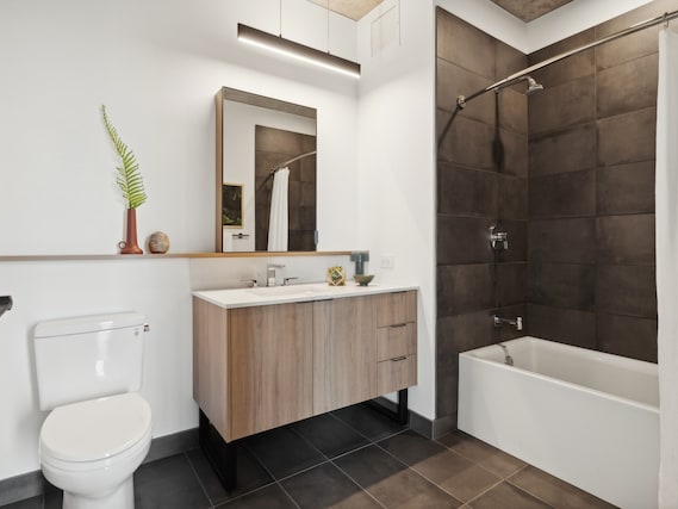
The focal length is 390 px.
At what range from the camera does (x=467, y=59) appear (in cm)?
251

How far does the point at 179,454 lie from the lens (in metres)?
2.17

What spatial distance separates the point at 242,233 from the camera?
7.85 ft

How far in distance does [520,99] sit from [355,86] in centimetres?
122

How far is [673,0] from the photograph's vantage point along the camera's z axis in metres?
2.22

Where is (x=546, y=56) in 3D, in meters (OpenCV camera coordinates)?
(1.50, -1.43, 2.81)

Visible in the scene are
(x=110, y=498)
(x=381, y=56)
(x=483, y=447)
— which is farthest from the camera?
(x=381, y=56)

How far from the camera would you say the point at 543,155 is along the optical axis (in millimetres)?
2827

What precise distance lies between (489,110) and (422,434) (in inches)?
85.7

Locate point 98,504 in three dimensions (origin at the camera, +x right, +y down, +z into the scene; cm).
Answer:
(-92, 96, 146)

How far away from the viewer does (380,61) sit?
2742 mm

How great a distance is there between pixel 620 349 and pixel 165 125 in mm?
3091

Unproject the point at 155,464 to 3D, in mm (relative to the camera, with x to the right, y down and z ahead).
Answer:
(-995, 1136, 2073)

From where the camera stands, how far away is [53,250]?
1895mm

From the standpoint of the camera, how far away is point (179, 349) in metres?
2.20

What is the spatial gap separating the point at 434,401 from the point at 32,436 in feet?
6.97

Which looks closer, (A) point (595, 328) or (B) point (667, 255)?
(B) point (667, 255)

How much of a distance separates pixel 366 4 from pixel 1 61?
2.20 meters

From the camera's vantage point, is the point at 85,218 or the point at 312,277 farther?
the point at 312,277

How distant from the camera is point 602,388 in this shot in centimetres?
247

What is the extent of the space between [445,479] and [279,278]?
1485 mm

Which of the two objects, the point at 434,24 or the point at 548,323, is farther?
the point at 548,323

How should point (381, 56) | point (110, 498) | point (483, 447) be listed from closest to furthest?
point (110, 498) → point (483, 447) → point (381, 56)
